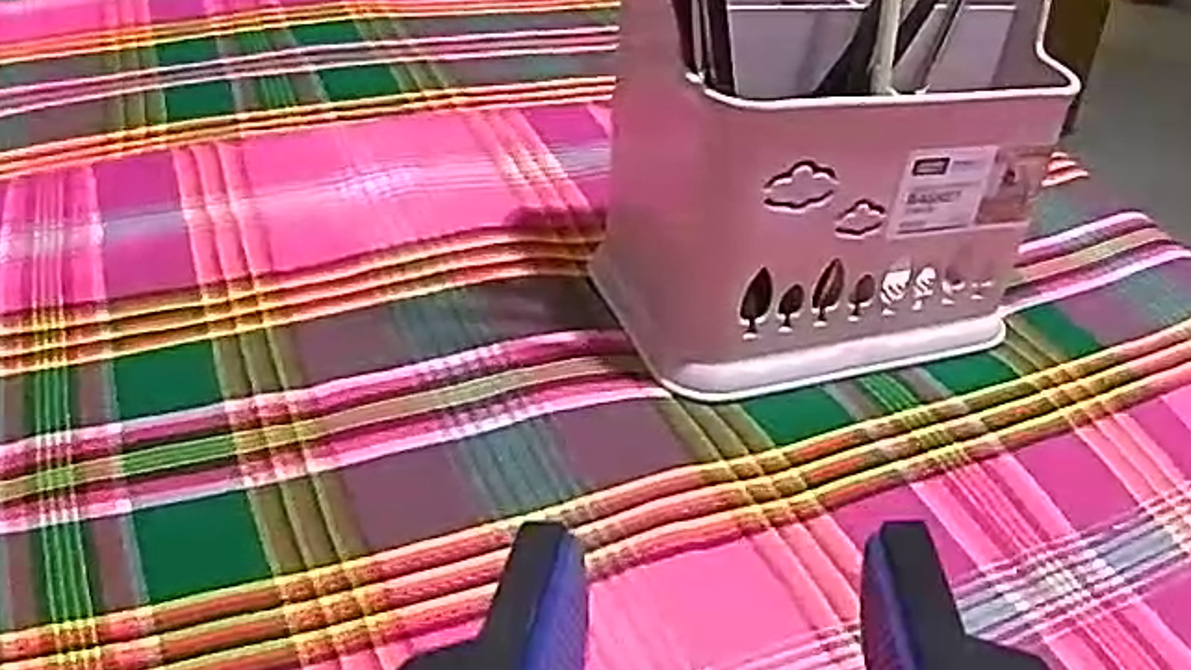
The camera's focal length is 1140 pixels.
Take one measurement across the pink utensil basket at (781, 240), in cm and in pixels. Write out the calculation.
True span ≈ 15.5 cm
Edges: (613, 142), (1041, 183)
Apparent span = √((1041 − 613)² + (183 − 142)²) = 430 px
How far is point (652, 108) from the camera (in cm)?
37.5
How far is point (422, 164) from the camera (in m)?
0.485
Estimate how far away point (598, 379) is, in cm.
38.6
